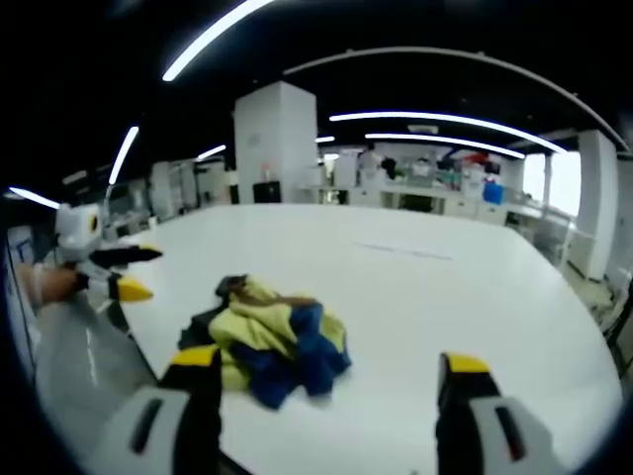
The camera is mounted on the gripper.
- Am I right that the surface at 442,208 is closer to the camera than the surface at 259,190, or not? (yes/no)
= yes
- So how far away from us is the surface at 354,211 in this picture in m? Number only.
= 1.08
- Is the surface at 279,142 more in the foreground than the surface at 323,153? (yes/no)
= yes
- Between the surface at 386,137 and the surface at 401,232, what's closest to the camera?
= surface at 401,232
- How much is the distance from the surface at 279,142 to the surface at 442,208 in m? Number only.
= 2.25
